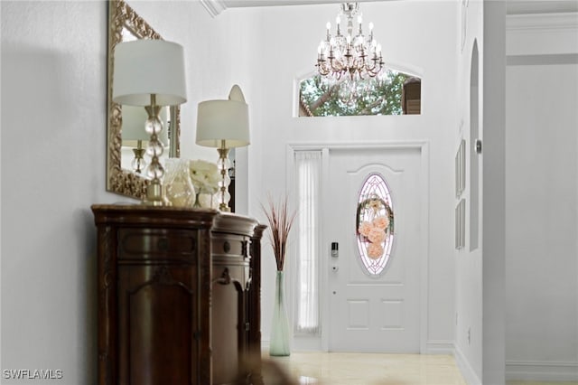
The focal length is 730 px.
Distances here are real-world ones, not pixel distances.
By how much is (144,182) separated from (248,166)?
3412 mm

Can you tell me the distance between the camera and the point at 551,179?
623cm

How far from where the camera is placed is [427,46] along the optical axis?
24.6ft

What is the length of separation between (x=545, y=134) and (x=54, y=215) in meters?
4.67

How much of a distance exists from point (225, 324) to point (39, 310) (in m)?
1.22

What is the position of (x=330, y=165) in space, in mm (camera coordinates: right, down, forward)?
(426, -276, 7617)

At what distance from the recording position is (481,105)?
4668mm

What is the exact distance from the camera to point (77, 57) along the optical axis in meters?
3.01

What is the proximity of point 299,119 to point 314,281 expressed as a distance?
1.67 m

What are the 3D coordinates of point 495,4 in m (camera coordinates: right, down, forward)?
(1.28, -1.17, 4.57)

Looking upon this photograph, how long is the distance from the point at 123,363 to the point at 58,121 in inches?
39.4

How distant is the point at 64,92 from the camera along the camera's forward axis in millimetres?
2881

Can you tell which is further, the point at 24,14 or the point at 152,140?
the point at 152,140

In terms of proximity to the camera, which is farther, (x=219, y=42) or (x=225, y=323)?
(x=219, y=42)

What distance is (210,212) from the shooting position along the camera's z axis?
124 inches

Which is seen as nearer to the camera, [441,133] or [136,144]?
[136,144]

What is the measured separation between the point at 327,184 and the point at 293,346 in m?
1.69

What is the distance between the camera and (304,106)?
777 cm

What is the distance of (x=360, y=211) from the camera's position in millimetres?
7586

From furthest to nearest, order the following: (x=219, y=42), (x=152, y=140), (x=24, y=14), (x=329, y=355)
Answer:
(x=329, y=355) → (x=219, y=42) → (x=152, y=140) → (x=24, y=14)

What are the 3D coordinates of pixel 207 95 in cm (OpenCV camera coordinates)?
(-60, -72, 543)

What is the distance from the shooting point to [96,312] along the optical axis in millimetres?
3121

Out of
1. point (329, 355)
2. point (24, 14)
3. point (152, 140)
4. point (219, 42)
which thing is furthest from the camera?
point (329, 355)
